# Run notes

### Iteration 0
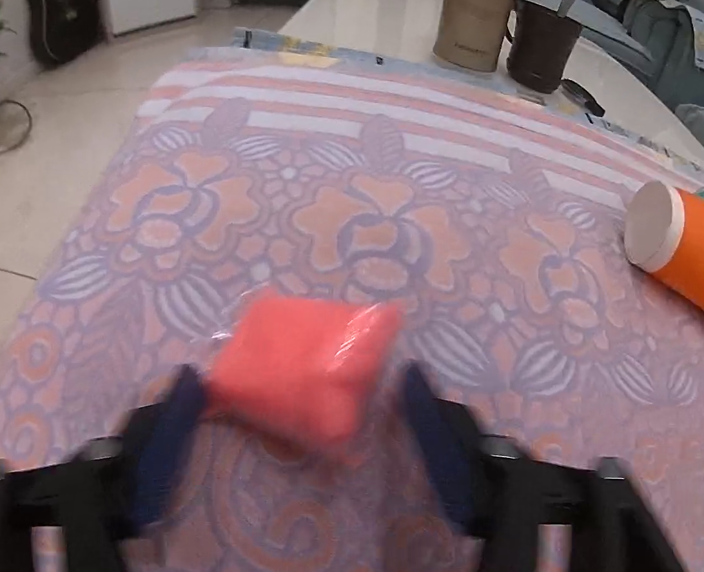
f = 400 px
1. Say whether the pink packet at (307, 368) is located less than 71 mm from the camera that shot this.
No.
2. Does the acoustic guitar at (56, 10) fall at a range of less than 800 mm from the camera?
No.
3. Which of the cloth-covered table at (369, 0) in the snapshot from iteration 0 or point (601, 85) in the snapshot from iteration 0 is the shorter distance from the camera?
Point (601, 85) in the snapshot from iteration 0.

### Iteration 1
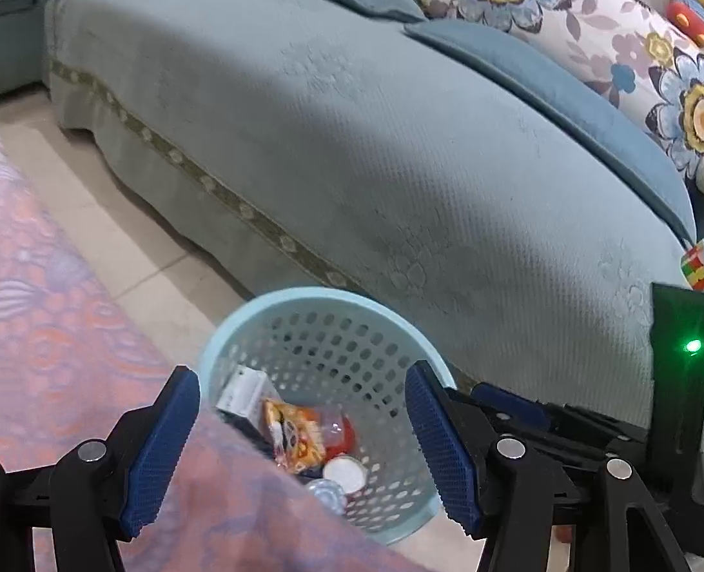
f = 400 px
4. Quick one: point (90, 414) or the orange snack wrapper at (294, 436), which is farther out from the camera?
The orange snack wrapper at (294, 436).
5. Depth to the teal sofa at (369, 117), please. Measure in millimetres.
401 mm.
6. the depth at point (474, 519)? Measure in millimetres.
66 mm.

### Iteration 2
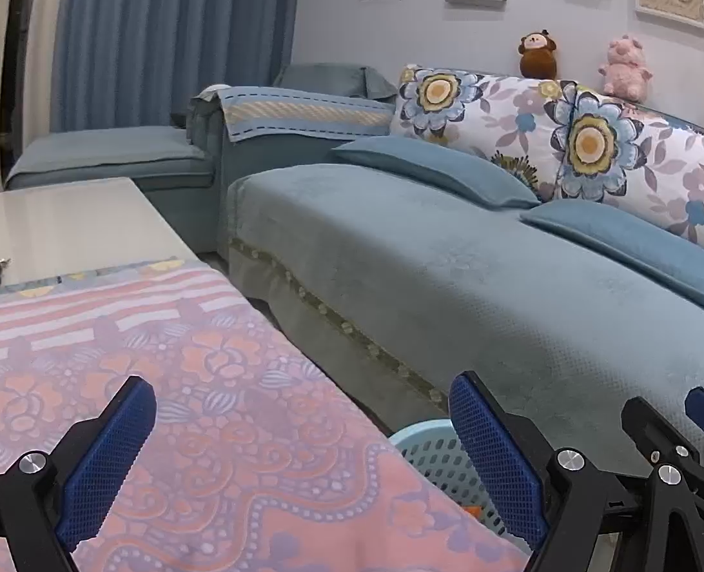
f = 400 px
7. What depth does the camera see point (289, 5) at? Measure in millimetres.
2135 mm.
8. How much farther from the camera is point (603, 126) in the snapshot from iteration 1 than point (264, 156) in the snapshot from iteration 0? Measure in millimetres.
360 mm.
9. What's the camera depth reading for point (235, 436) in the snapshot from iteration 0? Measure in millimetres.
115 mm.
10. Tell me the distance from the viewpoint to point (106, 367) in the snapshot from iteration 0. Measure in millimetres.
121 mm.
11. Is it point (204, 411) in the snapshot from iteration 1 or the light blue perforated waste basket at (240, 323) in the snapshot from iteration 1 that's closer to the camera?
Point (204, 411) in the snapshot from iteration 1.
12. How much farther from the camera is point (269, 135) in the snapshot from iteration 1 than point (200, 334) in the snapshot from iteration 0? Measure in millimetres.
317 mm.
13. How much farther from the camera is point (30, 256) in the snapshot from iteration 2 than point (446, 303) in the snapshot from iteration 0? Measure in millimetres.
317 mm.
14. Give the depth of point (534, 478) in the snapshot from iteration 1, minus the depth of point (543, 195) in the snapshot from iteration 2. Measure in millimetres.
-968 mm.
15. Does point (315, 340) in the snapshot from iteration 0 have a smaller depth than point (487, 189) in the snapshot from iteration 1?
Yes.
